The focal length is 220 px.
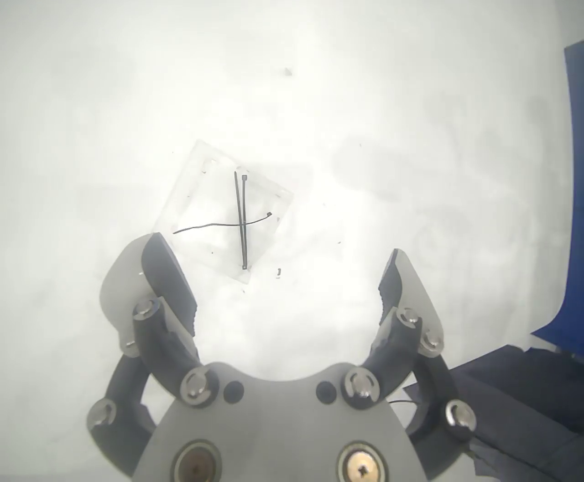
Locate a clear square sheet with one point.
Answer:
(194, 189)

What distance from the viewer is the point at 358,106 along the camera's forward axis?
0.24 m

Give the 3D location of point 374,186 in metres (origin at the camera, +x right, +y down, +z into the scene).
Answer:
(0.106, -0.064, 0.254)

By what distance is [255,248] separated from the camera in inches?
9.45

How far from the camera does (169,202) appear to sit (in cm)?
21.8

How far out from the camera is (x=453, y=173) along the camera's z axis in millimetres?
271

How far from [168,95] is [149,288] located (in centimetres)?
20.8

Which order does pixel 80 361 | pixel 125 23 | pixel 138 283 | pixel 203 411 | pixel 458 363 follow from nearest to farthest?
1. pixel 203 411
2. pixel 138 283
3. pixel 125 23
4. pixel 80 361
5. pixel 458 363

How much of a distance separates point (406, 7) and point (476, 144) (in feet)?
0.61

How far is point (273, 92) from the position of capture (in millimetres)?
221

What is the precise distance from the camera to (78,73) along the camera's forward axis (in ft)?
0.61

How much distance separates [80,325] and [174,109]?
244 millimetres

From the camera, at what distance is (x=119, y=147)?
20.4 cm

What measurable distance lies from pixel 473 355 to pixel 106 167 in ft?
1.81

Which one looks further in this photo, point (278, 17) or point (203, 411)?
point (278, 17)

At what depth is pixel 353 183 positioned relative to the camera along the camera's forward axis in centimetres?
24.9

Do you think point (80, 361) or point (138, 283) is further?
point (80, 361)

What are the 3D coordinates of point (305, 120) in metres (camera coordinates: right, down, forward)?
(0.023, -0.128, 0.231)
